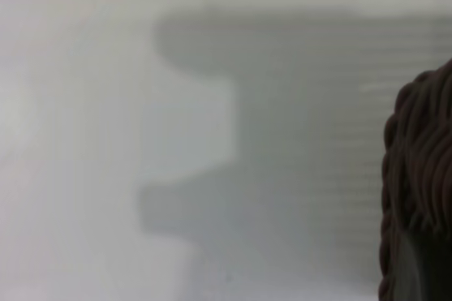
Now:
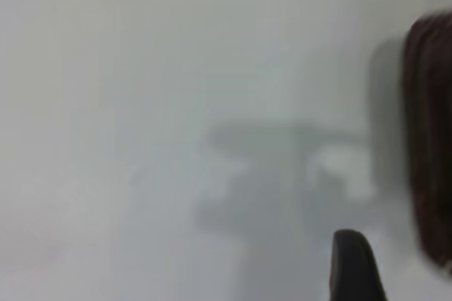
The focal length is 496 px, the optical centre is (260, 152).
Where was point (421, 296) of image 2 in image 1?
out of view
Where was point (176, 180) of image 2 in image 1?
out of view
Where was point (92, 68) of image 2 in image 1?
out of view
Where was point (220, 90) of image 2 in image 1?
[64, 96]
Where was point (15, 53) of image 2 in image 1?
out of view
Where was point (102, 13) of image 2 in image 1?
out of view
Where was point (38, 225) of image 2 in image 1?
out of view
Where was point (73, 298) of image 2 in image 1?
out of view
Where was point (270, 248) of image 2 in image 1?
out of view
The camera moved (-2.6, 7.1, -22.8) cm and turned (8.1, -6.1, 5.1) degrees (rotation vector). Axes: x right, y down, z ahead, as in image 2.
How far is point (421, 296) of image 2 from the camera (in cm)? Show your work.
Match in image 1: out of view, so can't triangulate
Depth ≈ 44.4 cm
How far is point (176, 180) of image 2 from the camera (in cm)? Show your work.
Match in image 1: out of view, so can't triangulate
Depth ≈ 45.9 cm
